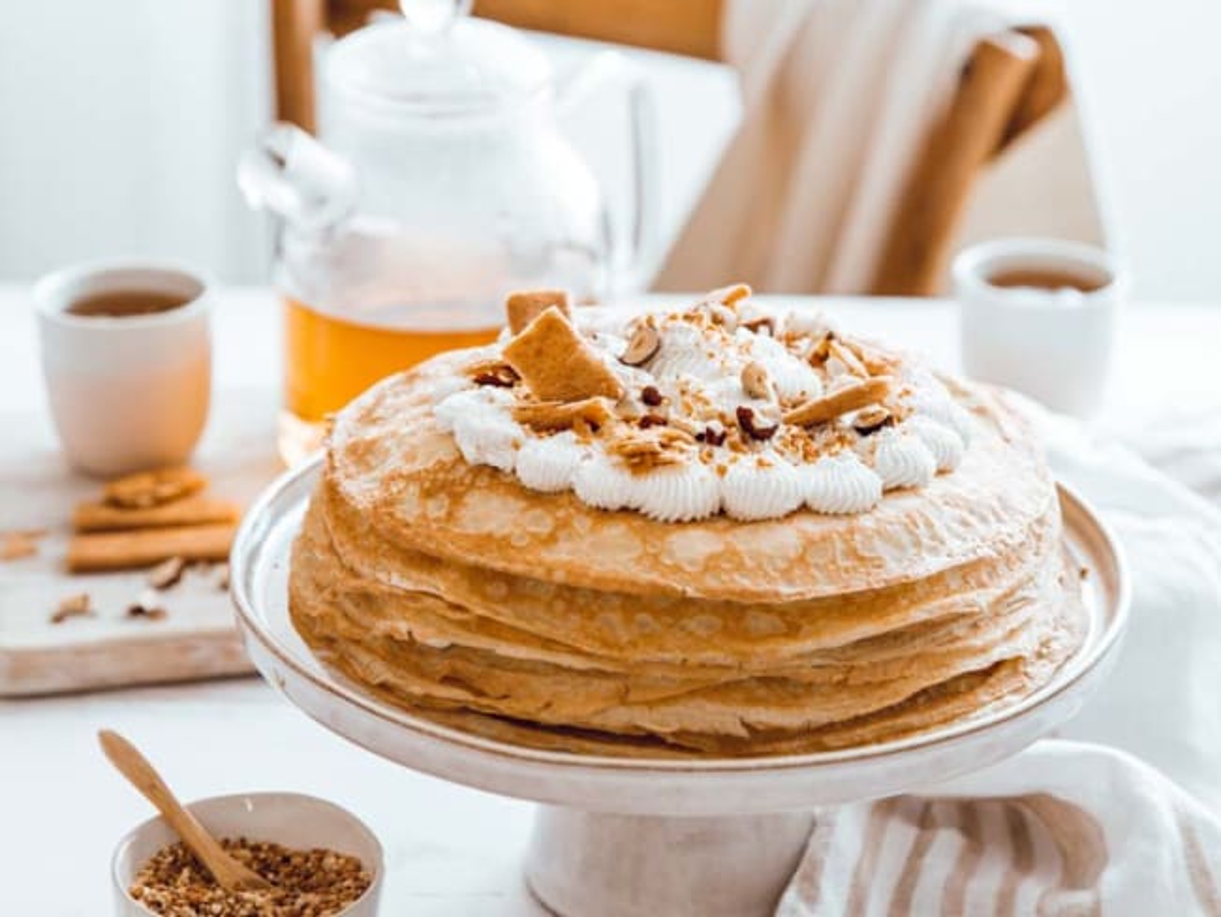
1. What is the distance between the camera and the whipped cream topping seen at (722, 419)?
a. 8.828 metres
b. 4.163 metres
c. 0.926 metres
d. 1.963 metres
c
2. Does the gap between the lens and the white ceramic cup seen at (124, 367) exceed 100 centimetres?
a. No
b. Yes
b
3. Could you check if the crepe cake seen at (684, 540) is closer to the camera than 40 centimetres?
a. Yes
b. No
b
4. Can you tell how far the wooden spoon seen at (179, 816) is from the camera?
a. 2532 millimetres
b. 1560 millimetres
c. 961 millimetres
c
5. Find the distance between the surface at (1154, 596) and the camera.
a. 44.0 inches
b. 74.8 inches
a
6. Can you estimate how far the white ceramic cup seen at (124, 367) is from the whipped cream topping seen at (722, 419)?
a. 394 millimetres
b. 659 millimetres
a
